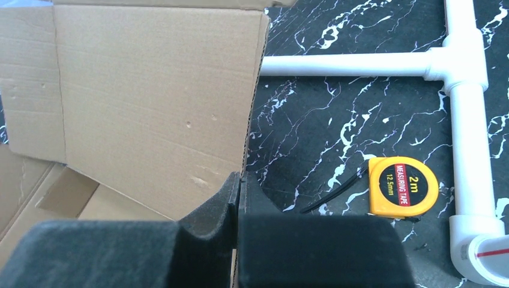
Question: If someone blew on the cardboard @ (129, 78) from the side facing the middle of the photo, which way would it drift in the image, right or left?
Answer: Left.

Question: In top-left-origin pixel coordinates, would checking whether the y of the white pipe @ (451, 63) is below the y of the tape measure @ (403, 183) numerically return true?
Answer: Yes.

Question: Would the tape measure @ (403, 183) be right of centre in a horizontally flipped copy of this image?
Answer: No.

